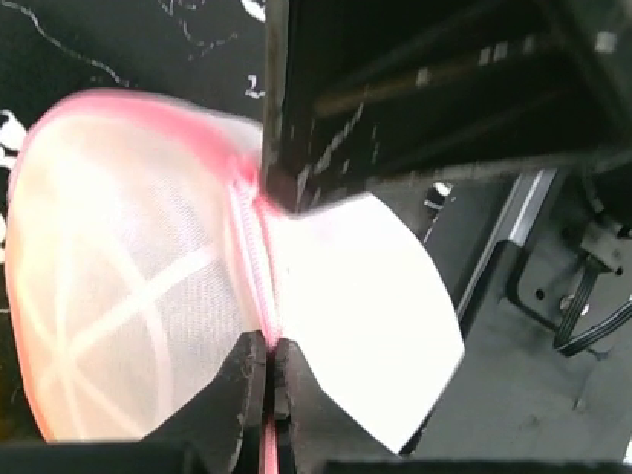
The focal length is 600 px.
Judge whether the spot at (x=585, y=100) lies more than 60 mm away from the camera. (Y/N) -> Y
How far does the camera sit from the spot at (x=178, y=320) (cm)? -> 15.6 cm
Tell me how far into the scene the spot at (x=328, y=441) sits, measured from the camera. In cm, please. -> 8.1 cm
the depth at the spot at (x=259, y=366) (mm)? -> 117 mm
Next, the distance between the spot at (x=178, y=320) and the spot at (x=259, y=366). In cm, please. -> 4.6 cm
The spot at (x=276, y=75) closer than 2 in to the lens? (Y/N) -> N
